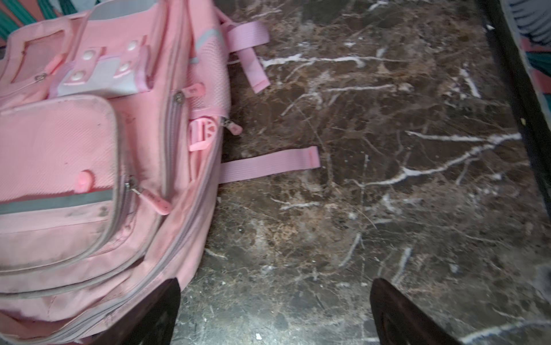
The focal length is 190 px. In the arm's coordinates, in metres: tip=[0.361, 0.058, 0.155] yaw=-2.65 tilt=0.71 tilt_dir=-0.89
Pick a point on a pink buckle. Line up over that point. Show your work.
Pink buckle: pixel (201, 135)
Going straight down, the gripper lands at: (291, 252)
Offset right in the image ~ -0.092 m
Offset up in the image ~ 0.121 m
Image right, in the arm's axes = (cos(yaw), sin(yaw)) = (cos(-2.65), sin(-2.65)) = (-0.882, -0.472)
Image up, in the arm's axes = (-sin(yaw), cos(yaw)) = (0.472, -0.882)
Move = offset right * image right + offset up * image up = -0.092 * (-0.882, -0.472) + 0.121 * (0.472, -0.882) = (0.138, -0.063) m
Goal = tip + move = (0.361, 0.058) + (0.138, -0.063) = (0.499, -0.005) m
Length of the move = sqrt(0.138**2 + (-0.063)**2) = 0.152 m
Already lined up (within 0.02 m)? 0.152 >= 0.02, so no
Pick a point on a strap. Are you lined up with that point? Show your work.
Strap: pixel (284, 161)
Going straight down, the gripper lands at: (291, 252)
Offset right in the image ~ -0.005 m
Offset up in the image ~ 0.103 m
Image right, in the arm's axes = (cos(yaw), sin(yaw)) = (cos(-2.65), sin(-2.65)) = (-0.882, -0.472)
Image up, in the arm's axes = (-sin(yaw), cos(yaw)) = (0.472, -0.882)
Move = offset right * image right + offset up * image up = -0.005 * (-0.882, -0.472) + 0.103 * (0.472, -0.882) = (0.053, -0.088) m
Goal = tip + move = (0.361, 0.058) + (0.053, -0.088) = (0.414, -0.030) m
Length of the move = sqrt(0.053**2 + (-0.088)**2) = 0.103 m
Lined up (within 0.02 m)? 0.103 >= 0.02, so no
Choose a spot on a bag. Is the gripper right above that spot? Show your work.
Bag: pixel (115, 83)
Going straight down, the gripper lands at: (291, 252)
Offset right in the image ~ -0.177 m
Offset up in the image ~ 0.170 m
Image right, in the arm's axes = (cos(yaw), sin(yaw)) = (cos(-2.65), sin(-2.65)) = (-0.882, -0.472)
Image up, in the arm's axes = (-sin(yaw), cos(yaw)) = (0.472, -0.882)
Move = offset right * image right + offset up * image up = -0.177 * (-0.882, -0.472) + 0.170 * (0.472, -0.882) = (0.236, -0.066) m
Goal = tip + move = (0.361, 0.058) + (0.236, -0.066) = (0.597, -0.008) m
Length of the move = sqrt(0.236**2 + (-0.066)**2) = 0.245 m
Lined up (within 0.02 m)? 0.245 >= 0.02, so no
